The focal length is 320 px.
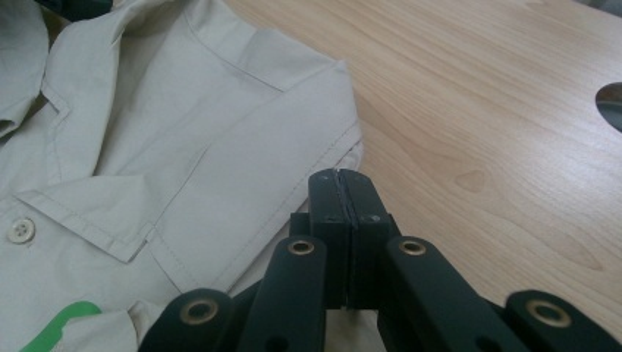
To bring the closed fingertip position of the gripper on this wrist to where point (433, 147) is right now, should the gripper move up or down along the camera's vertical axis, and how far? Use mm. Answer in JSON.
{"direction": "up", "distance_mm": 21}

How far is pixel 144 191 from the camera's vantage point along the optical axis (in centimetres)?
13.8

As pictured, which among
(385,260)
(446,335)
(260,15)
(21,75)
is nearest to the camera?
(446,335)

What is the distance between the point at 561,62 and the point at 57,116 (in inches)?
11.73

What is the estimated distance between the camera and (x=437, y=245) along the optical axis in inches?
5.38

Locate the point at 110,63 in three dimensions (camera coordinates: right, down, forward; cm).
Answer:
(-11.1, -6.2, 17.6)

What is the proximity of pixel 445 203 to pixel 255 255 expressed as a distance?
0.298 ft

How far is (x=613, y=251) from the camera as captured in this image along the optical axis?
0.438 feet

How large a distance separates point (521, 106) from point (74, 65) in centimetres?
25.5

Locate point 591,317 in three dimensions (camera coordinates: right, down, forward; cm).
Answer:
(10.7, 5.4, 12.0)

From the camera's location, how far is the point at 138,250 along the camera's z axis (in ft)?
0.374

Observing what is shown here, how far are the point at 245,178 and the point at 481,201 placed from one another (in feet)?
0.356

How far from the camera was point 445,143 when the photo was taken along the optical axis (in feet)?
0.547

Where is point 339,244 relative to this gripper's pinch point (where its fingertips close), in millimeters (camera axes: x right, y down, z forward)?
(-1, 11, -29)

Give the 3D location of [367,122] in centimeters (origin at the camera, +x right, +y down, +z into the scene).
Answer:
(3.1, -2.9, 17.6)

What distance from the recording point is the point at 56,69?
18.3 centimetres

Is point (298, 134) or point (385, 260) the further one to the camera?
point (298, 134)

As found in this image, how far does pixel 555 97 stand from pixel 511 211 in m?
0.088

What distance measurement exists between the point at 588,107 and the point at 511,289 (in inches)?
4.90

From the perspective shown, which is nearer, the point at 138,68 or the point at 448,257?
the point at 448,257

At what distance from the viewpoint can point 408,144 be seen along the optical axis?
0.167 metres

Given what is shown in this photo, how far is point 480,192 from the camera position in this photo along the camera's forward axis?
15.0 centimetres

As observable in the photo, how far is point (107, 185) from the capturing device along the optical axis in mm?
138

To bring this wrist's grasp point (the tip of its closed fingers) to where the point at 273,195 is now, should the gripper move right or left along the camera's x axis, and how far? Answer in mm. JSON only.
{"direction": "left", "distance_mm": 24}

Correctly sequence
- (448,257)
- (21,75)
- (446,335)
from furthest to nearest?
(21,75) → (448,257) → (446,335)

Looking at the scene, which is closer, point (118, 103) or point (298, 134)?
point (298, 134)

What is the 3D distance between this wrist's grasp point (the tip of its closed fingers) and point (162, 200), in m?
0.072
